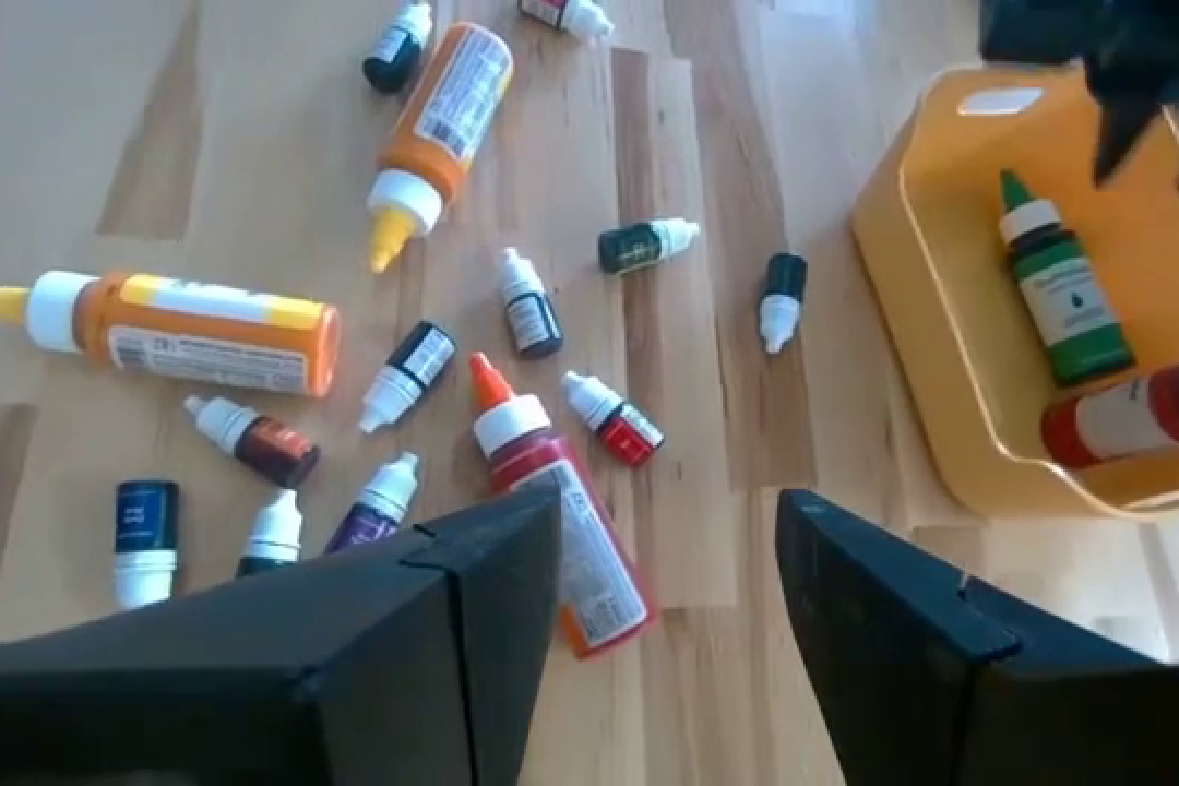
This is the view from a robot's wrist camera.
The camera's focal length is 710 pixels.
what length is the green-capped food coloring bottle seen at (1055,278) ~4.7 inches
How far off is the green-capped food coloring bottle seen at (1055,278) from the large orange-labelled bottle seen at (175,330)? ~15.7 inches
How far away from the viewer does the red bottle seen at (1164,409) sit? ~12.0 inches
